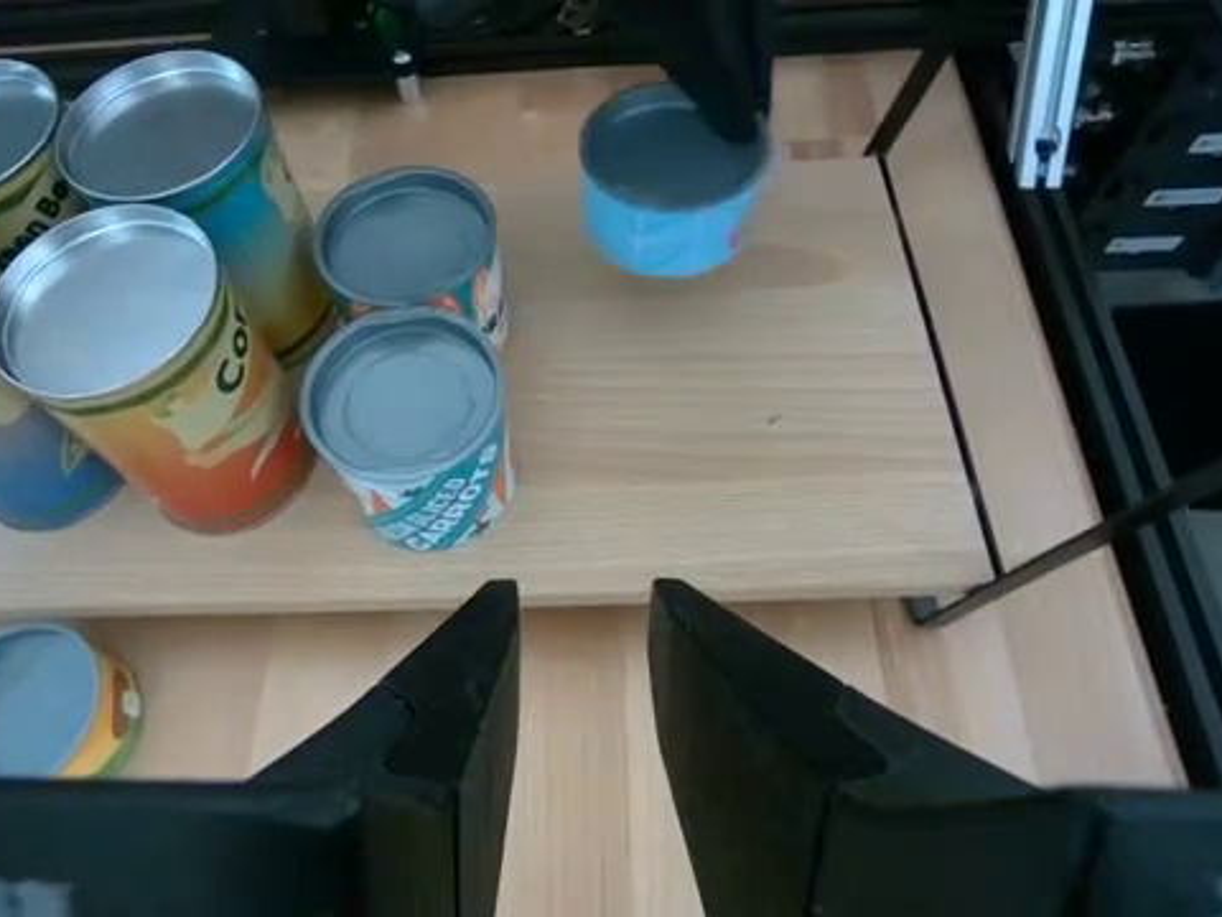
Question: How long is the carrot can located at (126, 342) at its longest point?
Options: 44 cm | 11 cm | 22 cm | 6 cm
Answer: 11 cm

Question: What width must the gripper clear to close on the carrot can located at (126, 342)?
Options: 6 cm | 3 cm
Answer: 6 cm

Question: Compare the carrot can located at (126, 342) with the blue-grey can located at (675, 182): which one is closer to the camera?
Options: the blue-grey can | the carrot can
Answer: the carrot can

